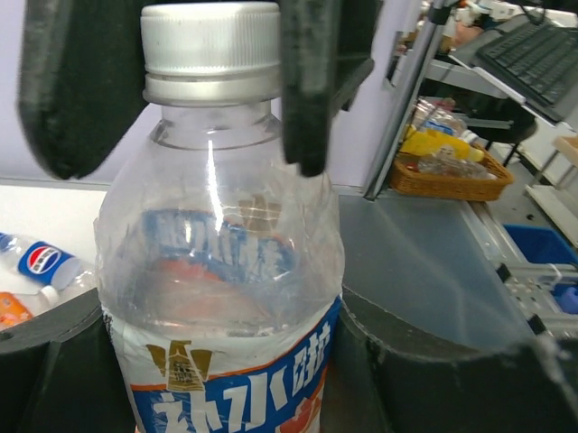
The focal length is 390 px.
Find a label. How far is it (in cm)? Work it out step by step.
Position in the image: (41, 259)
Edge pixels: (36, 279), (52, 246)
Span in pixels = √((52 - 36)² + (279 - 246)²) = 37 px
Real span ≈ 6.0 cm
Distance = focal length × real span / span in pixels = 390 × 6.0 / 37 = 63.2 cm
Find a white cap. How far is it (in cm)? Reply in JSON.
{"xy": [209, 41], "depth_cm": 7.3}
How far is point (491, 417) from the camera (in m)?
0.041
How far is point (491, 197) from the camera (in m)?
0.932
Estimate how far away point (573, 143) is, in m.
2.014
